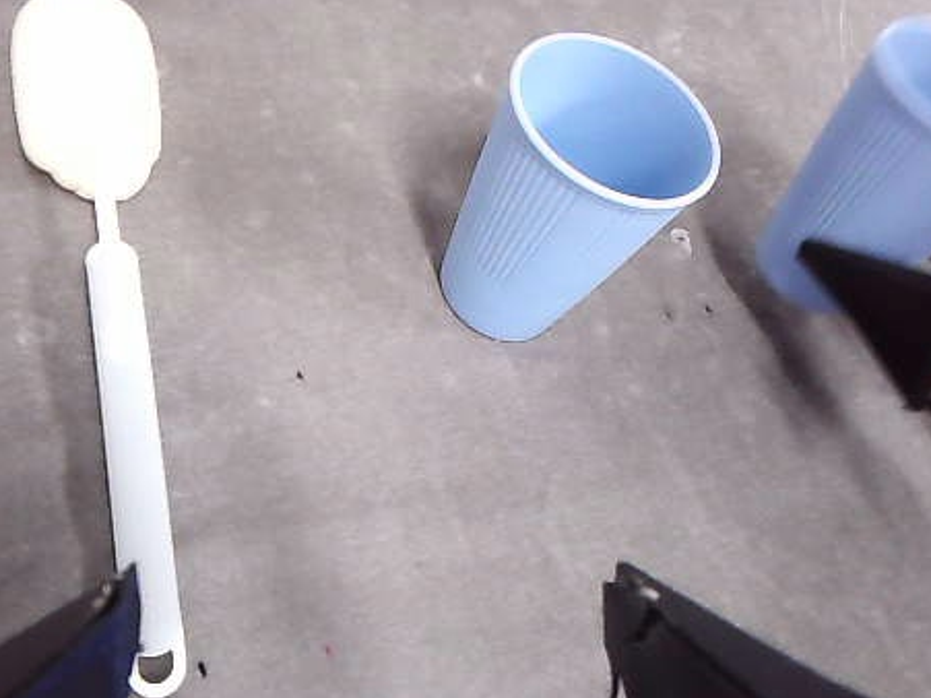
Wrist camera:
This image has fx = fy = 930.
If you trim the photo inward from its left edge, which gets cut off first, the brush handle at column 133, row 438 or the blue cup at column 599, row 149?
the brush handle
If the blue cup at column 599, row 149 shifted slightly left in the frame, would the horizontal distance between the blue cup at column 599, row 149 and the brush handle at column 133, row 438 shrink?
yes
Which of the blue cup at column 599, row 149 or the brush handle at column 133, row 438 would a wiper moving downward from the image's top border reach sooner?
the blue cup
